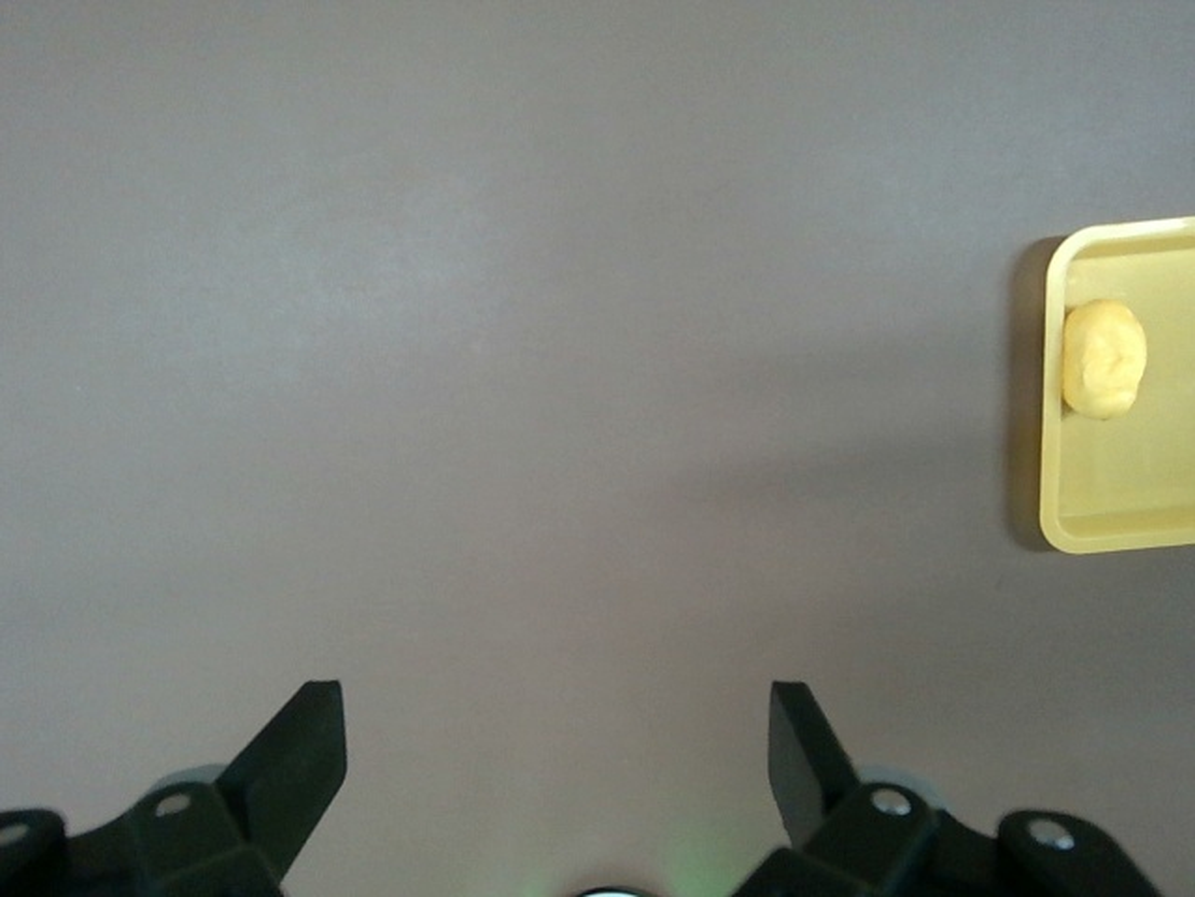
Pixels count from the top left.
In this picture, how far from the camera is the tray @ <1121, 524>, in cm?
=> Somewhere near 60.9 centimeters.
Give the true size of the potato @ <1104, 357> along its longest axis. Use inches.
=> around 3.6 inches
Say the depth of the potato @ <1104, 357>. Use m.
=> About 0.538 meters.
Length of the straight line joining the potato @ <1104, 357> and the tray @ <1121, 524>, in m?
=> That's roughly 0.163 meters.
